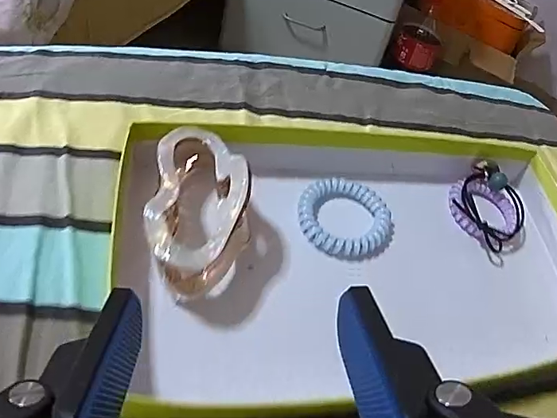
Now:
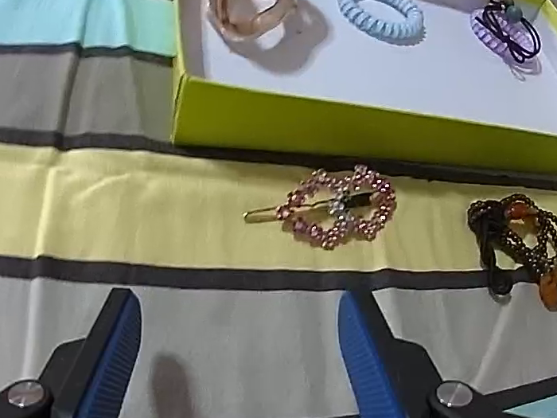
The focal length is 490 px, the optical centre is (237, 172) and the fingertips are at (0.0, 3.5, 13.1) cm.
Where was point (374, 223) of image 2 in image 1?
out of view
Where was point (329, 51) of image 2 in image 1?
[281, 289]
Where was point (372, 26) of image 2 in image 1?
[331, 247]
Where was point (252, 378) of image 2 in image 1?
out of view
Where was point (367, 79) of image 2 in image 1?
[318, 318]
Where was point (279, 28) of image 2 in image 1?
[230, 270]
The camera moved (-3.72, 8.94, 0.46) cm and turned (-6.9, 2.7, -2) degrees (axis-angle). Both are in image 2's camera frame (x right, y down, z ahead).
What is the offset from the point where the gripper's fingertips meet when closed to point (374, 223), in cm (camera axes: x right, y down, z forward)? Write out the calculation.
Same point in image 1: out of view, so can't triangulate
Estimated depth: about 18.2 cm
Right of the camera = (x - centre x) * depth / focal length = (374 - 237) * 18.2 / 490 = 5.1 cm
Down from the camera = (y - centre y) * depth / focal length = (223 - 172) * 18.2 / 490 = 1.9 cm
Offset = (right, down, depth) - fingertips = (5.1, 1.9, 18.2) - (0.0, 3.5, 13.1) = (5.1, -1.6, 5.1) cm
Would the fingertips close on that exact spot? no
